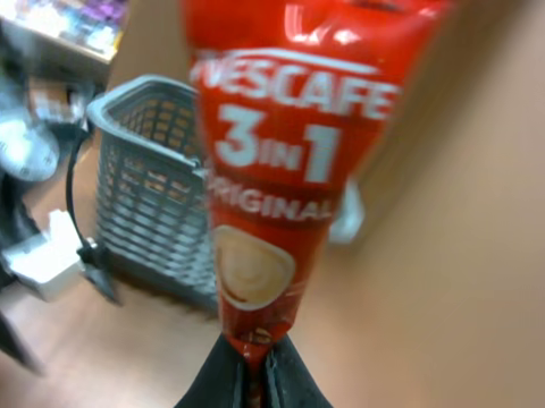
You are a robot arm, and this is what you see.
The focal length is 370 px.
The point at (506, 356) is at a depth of 57 cm.
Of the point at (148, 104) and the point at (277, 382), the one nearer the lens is the point at (277, 382).
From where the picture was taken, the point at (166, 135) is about 75 cm away.
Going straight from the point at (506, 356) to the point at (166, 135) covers 71 cm.
